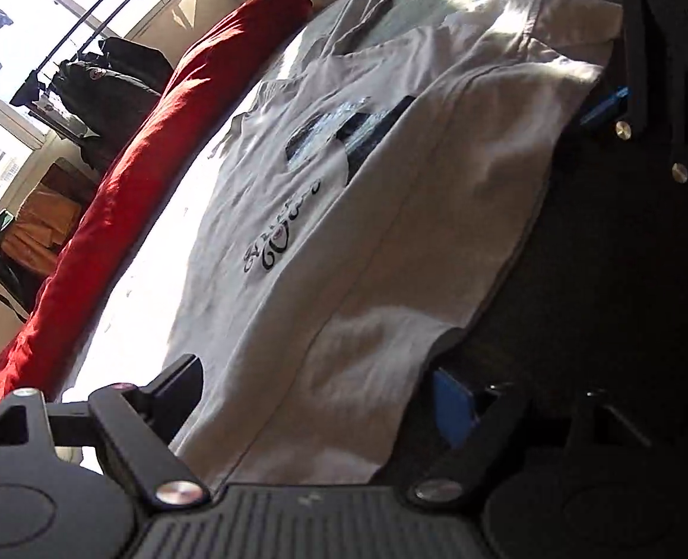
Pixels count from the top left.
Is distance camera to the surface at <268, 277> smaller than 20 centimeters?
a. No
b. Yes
a

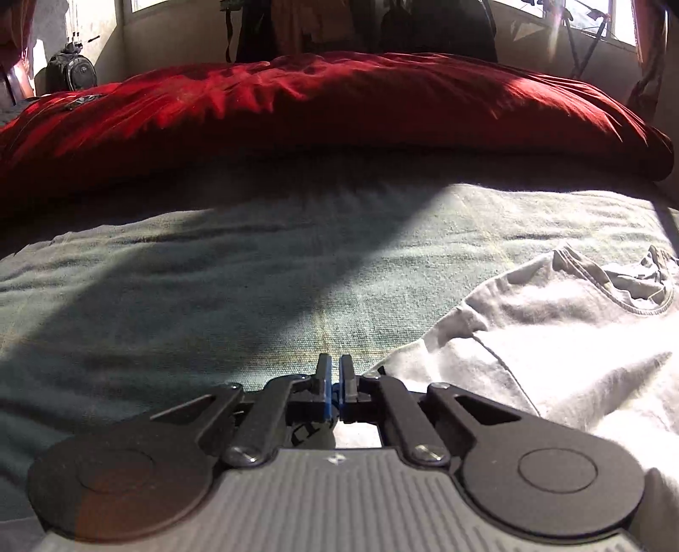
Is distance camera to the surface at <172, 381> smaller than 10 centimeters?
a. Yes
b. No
b

